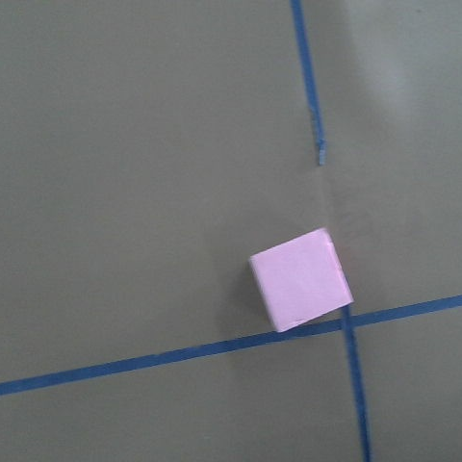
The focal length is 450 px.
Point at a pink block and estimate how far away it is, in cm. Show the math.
Pixel: (299, 276)
Edge pixels: (263, 295), (340, 264)
Size in pixels = √((340 − 263)² + (295 − 264)²) = 83 px
Actual size ≈ 6.3 cm
Distance = focal length × actual size ÷ size in pixels = 450 × 6.3 ÷ 83 = 34.2 cm
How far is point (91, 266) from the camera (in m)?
0.379
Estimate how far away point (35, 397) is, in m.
0.362
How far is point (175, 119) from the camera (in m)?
0.400
